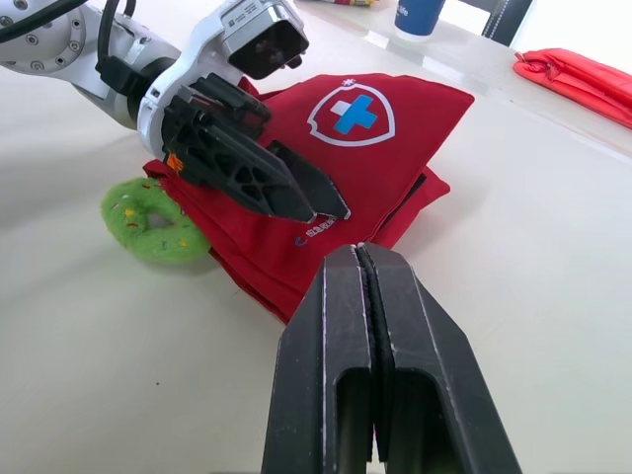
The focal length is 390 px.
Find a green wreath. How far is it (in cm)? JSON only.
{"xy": [136, 201], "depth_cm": 25.1}
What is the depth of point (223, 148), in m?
0.199
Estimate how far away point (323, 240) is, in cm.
24.2
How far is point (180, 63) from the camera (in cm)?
21.9
